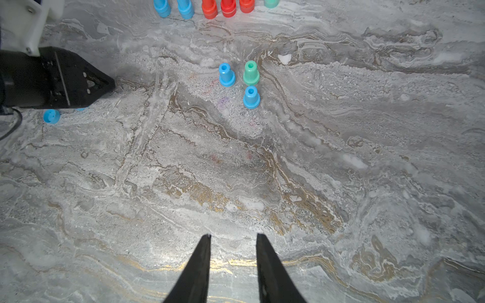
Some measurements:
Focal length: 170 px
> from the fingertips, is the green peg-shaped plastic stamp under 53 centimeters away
Yes
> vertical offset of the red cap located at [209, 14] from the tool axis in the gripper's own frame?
Up 15.0 centimeters
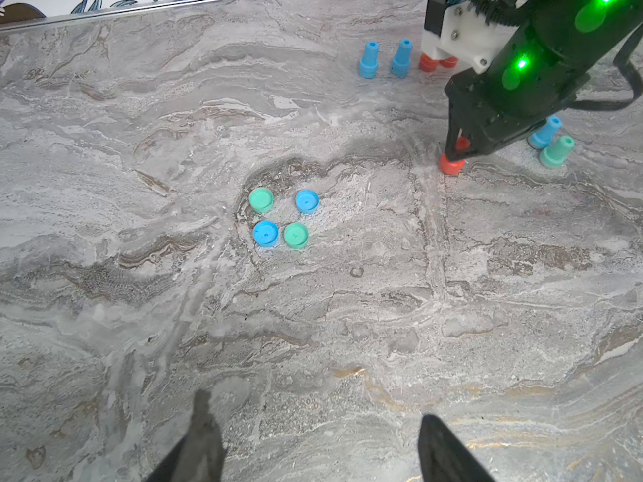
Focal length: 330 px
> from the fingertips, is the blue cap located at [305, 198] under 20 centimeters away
No
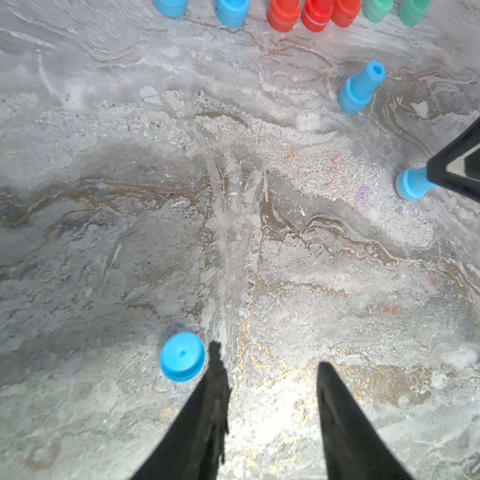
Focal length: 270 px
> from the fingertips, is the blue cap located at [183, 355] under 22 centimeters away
Yes
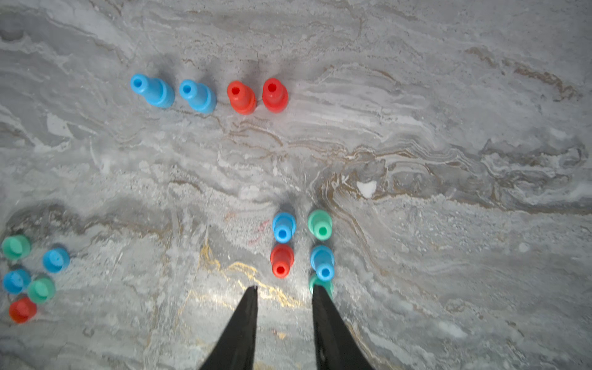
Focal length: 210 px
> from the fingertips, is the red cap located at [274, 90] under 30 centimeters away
Yes
